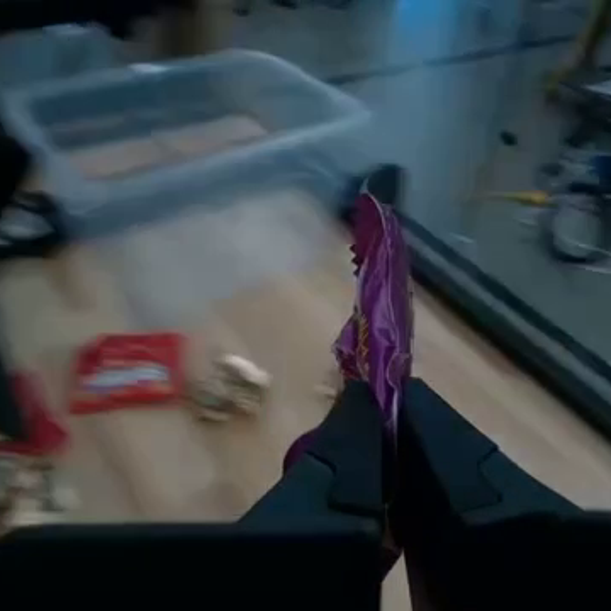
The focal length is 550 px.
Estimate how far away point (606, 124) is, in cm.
290.1
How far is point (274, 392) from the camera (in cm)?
42.6
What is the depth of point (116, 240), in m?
0.552
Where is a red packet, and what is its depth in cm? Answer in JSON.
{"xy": [131, 375], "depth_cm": 41.5}
